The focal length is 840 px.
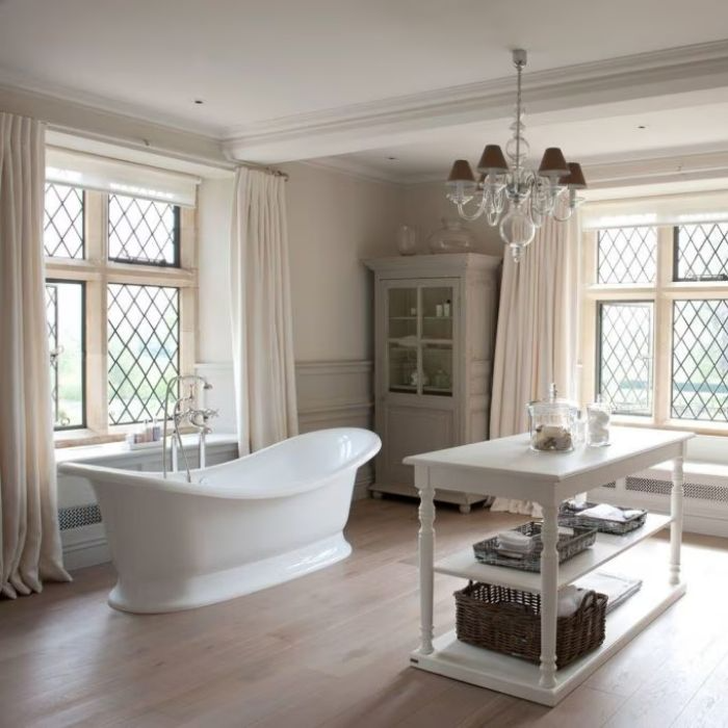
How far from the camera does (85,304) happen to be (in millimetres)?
5117

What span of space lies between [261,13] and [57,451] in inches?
110

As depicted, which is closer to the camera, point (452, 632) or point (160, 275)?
point (452, 632)

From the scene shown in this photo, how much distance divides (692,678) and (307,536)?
2153 mm

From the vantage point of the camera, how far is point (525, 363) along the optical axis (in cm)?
614

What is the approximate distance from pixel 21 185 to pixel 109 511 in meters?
1.69

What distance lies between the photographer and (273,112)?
4773 millimetres

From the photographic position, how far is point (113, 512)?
3.86 metres

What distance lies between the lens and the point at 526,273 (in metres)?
6.15

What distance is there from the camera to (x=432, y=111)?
448cm

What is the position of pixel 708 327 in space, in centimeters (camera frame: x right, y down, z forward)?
(246, -26, 598)

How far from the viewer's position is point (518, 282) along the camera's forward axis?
6176 millimetres

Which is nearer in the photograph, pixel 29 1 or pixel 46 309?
pixel 29 1

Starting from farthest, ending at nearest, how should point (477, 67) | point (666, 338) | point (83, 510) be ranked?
point (666, 338) → point (83, 510) → point (477, 67)

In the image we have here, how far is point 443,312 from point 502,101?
2265mm

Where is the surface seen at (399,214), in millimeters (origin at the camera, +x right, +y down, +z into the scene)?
(298, -1241, 6961)

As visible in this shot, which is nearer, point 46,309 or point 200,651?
point 200,651

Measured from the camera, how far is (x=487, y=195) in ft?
11.3

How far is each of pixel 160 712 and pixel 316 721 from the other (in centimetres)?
55

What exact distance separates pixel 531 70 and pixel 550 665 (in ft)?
8.66

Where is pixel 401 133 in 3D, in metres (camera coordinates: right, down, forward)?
(0.21, -1.28, 4.65)

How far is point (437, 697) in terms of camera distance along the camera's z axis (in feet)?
9.95

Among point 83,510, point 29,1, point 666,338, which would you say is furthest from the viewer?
point 666,338
